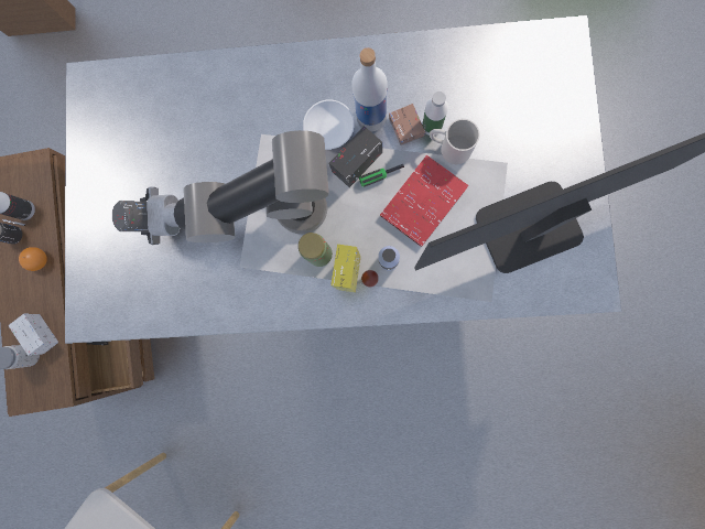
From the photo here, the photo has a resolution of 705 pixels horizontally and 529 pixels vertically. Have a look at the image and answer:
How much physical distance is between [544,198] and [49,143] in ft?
7.371

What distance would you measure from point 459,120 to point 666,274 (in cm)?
135.9

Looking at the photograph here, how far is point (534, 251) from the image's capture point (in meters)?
1.188

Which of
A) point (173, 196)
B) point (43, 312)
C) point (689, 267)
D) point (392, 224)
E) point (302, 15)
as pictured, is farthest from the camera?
point (302, 15)

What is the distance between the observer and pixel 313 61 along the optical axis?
128.9cm

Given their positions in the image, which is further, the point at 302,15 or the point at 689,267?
the point at 302,15

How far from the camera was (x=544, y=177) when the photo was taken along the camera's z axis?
1.218 metres

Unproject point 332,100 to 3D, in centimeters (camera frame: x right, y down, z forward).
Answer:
(-5.0, -40.5, 123.4)

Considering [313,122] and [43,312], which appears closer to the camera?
[313,122]

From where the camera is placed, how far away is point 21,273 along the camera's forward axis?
1.678 meters

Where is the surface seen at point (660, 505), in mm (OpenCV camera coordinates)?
(1170, 914, 1893)

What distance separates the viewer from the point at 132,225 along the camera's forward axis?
3.720 ft

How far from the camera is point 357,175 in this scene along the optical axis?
3.989ft

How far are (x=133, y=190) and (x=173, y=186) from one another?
0.344 feet

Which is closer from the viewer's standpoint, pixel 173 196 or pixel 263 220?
pixel 173 196

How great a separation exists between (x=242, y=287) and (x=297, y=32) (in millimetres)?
1436

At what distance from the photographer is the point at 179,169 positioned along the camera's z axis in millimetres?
1282

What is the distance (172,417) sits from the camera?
6.724 ft

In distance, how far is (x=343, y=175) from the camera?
3.845 ft

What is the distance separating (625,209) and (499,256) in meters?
1.134

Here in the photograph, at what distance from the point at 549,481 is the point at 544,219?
135.5 cm

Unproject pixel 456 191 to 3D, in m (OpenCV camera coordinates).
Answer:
(0.252, -0.177, 1.206)

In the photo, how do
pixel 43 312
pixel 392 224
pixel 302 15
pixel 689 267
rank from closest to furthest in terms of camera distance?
1. pixel 392 224
2. pixel 43 312
3. pixel 689 267
4. pixel 302 15
